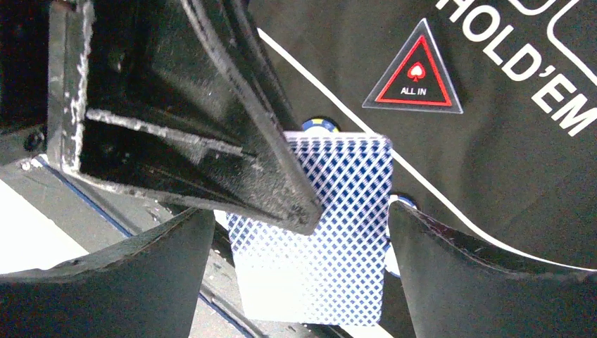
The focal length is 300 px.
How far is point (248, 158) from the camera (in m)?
0.100
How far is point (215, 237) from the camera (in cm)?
30.8
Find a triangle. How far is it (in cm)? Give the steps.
Location: (413, 88)
Endpoints: (367, 97), (444, 65)
Span in the image = √((444 − 367)² + (97 − 65)²) = 83 px
Actual span ≈ 5.7 cm
Depth = focal length × actual span ÷ span in the image = 300 × 5.7 ÷ 83 = 20.6 cm
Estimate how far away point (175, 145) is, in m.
0.101
